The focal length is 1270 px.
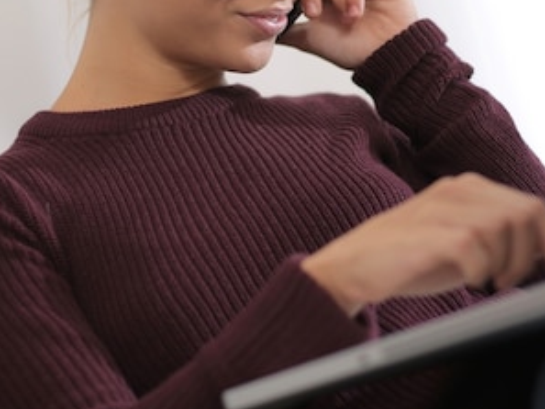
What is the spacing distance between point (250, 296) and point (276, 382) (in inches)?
14.7

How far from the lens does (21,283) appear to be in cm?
115

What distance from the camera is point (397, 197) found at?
1345mm

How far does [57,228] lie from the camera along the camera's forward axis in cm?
125

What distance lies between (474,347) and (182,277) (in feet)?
1.25

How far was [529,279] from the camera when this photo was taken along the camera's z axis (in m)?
1.38

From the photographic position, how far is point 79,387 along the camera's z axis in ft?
3.52

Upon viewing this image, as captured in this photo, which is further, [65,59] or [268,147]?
[65,59]

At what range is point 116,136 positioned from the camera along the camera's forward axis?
1.34m

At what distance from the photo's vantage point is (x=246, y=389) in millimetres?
884

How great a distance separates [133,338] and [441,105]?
48 centimetres

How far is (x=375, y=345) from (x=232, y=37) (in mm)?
631

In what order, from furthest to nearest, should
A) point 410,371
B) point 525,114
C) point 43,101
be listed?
point 525,114, point 43,101, point 410,371

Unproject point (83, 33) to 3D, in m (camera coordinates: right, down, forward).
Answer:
(-0.25, -0.23, 1.70)

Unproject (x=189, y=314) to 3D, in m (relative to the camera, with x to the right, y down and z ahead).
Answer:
(-0.08, 0.10, 1.20)

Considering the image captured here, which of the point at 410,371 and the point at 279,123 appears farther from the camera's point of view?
the point at 279,123

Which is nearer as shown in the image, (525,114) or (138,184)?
(138,184)

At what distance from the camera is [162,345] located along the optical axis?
120 centimetres

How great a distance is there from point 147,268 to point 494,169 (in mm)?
432

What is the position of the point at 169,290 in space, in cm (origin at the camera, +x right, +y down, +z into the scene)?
(-10, 8, 121)

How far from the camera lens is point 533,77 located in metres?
2.00

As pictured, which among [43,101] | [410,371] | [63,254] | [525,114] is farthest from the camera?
[525,114]

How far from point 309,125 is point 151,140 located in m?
0.19
